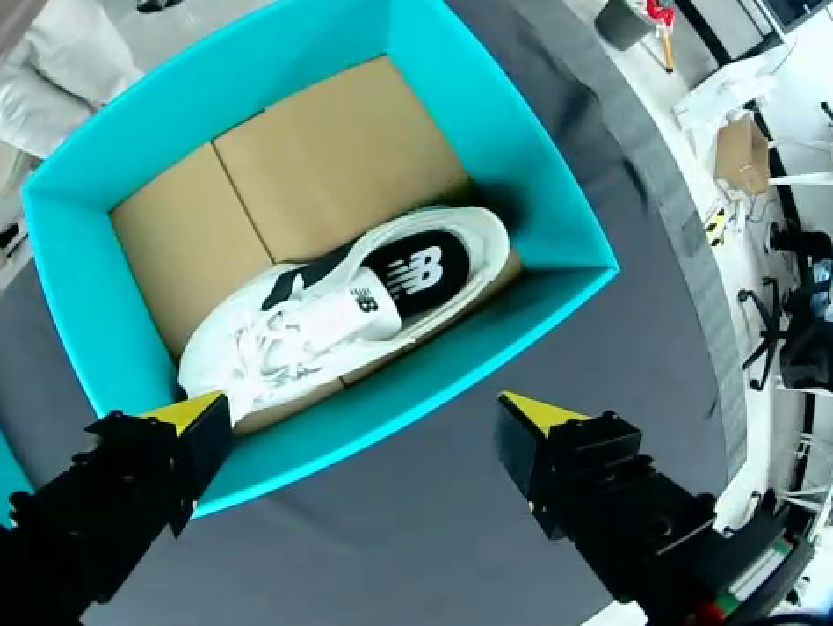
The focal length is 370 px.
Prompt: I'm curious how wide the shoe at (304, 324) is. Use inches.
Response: roughly 3.4 inches

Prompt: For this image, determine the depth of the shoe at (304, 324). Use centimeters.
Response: roughly 25.4 centimeters

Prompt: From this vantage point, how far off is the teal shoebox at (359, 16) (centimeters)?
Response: roughly 27.7 centimeters

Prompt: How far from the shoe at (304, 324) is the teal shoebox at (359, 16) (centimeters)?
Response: roughly 26.7 centimeters

